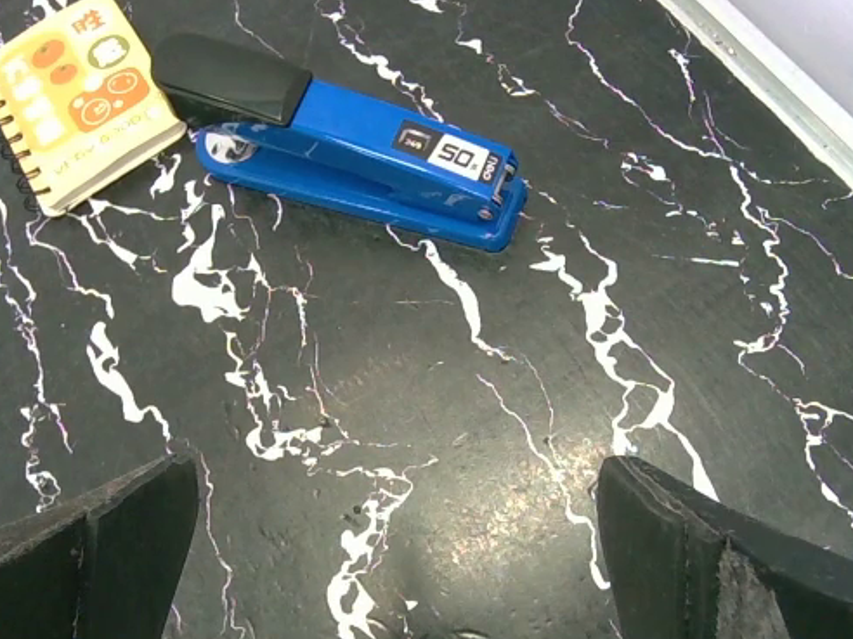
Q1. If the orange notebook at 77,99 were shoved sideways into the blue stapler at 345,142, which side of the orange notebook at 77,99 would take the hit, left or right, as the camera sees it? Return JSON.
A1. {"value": "right"}

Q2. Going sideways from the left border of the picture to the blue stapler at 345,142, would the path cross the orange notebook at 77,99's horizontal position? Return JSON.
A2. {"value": "yes"}

